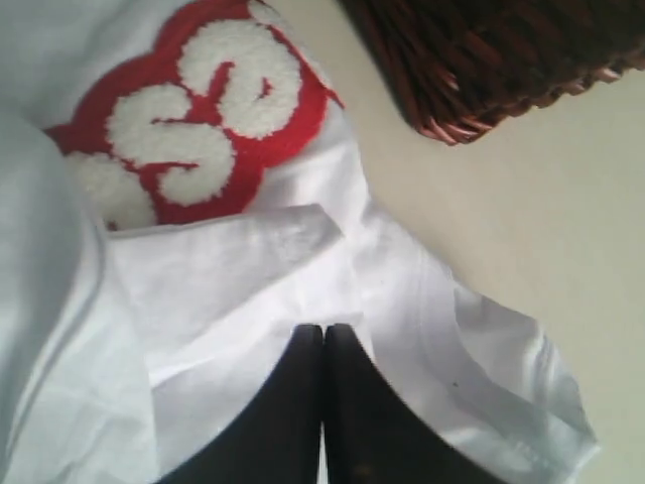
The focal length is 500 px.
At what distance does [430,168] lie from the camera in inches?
11.32

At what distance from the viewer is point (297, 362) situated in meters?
0.095

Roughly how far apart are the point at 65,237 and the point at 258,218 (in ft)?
0.193

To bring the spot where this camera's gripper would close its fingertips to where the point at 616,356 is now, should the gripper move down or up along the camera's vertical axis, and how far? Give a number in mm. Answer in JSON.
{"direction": "down", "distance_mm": 55}

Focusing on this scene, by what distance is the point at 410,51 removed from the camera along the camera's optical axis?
25.9 cm

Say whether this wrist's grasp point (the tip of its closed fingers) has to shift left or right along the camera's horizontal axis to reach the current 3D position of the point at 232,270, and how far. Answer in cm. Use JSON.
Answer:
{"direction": "left", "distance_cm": 3.1}

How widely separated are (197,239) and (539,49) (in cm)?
16.6

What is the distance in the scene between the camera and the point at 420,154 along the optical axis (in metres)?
0.286

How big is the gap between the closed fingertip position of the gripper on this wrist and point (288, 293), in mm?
55

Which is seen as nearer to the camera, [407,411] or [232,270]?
[407,411]

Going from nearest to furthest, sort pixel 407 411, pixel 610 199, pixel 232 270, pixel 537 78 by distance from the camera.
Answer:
pixel 407 411
pixel 232 270
pixel 537 78
pixel 610 199

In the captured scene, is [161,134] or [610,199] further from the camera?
[610,199]

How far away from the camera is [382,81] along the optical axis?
281 mm

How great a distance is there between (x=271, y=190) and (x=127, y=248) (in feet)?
0.172

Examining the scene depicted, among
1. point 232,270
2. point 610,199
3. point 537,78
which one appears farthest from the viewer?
point 610,199

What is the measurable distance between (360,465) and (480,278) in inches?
9.42

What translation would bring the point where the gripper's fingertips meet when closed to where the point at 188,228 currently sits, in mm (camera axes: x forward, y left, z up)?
(39, 44, 32)

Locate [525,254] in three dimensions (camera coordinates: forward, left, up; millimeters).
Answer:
(310, -127, -20)

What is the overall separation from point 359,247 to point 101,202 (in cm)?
10.0

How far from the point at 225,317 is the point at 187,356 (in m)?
0.017

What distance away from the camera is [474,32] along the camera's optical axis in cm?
23.0

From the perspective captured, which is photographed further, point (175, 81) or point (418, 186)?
point (418, 186)

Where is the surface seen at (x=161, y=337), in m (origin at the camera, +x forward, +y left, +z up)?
(0.153, 0.049, -0.035)

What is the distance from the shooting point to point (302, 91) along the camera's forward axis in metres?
0.182

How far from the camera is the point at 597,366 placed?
12.60 inches

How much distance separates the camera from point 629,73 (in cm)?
41.8

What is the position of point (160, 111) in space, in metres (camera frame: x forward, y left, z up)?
(0.172, 0.055, 0.038)
